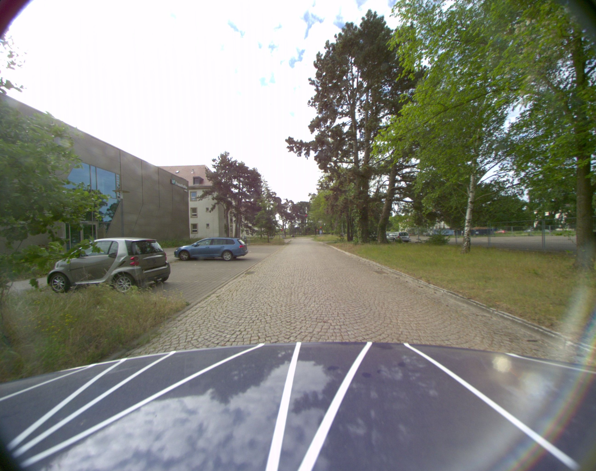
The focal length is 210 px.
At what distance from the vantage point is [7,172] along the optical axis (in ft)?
9.15

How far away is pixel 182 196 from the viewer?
3104cm

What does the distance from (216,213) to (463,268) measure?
4456 centimetres

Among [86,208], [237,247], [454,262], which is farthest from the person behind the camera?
[237,247]

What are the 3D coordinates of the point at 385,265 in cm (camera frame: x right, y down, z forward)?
(393, 126, 950)

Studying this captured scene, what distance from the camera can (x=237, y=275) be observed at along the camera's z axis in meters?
9.25

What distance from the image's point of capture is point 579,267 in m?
5.50

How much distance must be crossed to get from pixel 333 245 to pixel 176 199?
22847mm

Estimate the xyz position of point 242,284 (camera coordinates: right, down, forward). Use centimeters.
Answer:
(-211, 170, 770)

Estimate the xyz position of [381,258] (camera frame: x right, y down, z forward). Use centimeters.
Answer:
(434, 109, 1106)

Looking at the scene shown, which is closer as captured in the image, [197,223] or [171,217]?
[171,217]

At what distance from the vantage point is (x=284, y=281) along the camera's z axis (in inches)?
293

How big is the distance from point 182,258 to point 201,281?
5.78 m

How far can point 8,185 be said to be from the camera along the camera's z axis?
11.0 feet

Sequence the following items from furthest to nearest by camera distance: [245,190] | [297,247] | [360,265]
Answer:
[245,190], [297,247], [360,265]

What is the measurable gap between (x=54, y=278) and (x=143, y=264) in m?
2.46

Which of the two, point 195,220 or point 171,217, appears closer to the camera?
point 171,217

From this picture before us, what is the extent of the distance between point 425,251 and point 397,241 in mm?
8987

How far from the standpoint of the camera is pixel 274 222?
35381mm

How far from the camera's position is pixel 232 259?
13.0 metres

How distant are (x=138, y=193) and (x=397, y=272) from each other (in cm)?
2635

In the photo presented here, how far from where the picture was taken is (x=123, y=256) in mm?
5786

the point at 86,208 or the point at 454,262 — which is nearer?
the point at 86,208
